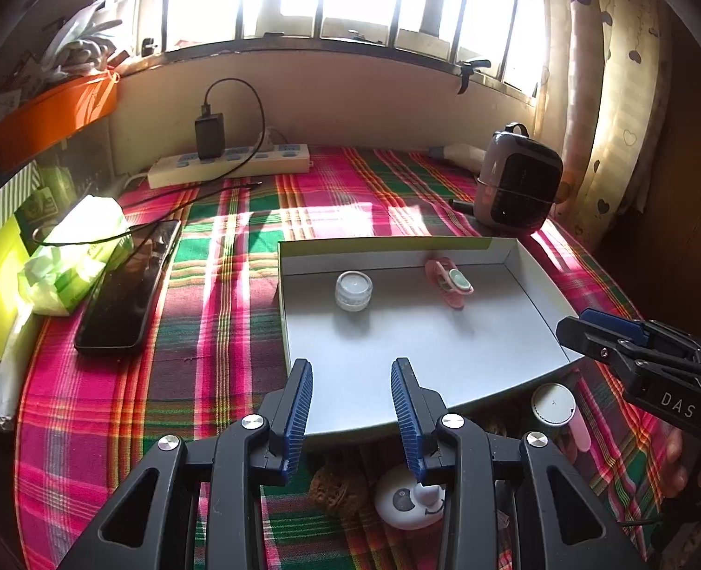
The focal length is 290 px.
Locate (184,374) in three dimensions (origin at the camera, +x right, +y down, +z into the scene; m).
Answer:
(-0.110, 0.058, 0.160)

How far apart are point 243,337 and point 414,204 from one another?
271 mm

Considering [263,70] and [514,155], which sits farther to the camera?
[263,70]

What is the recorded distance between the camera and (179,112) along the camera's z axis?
37.0 cm

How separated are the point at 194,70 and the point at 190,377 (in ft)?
1.60

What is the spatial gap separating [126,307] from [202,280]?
2.91 inches

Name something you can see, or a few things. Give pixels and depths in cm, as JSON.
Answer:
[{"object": "small jar", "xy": [353, 289], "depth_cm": 20.7}, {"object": "shallow box", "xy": [527, 275], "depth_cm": 25.3}]

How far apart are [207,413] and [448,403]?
0.15 metres

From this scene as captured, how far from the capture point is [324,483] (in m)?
0.11

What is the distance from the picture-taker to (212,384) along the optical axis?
160mm

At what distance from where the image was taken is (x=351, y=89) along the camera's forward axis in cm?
43.8

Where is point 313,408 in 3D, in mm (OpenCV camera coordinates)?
(-22, 72, 156)

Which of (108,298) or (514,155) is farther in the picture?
(514,155)

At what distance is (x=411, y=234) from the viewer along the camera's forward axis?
0.30m

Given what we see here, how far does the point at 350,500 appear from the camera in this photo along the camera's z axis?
0.347ft

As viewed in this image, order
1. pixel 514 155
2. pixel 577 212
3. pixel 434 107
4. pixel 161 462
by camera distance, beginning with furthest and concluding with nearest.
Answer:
1. pixel 577 212
2. pixel 434 107
3. pixel 514 155
4. pixel 161 462

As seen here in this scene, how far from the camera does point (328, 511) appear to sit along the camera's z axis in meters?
0.10

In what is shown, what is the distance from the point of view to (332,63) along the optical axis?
396 mm
